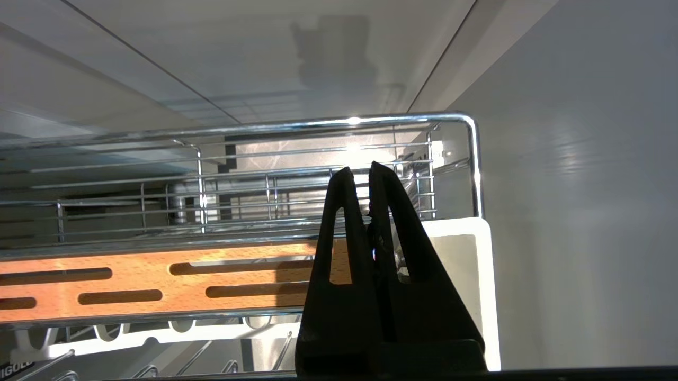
the slotted wooden strip near (132, 274) observed depth: 24.6 cm
viewer distance to point (262, 302): 23.8 cm
nearer the camera, point (52, 306) or point (67, 334): Point (52, 306)
lens-to-point (239, 307) distance: 23.9 cm
point (208, 248) z distance from camera: 24.3 cm
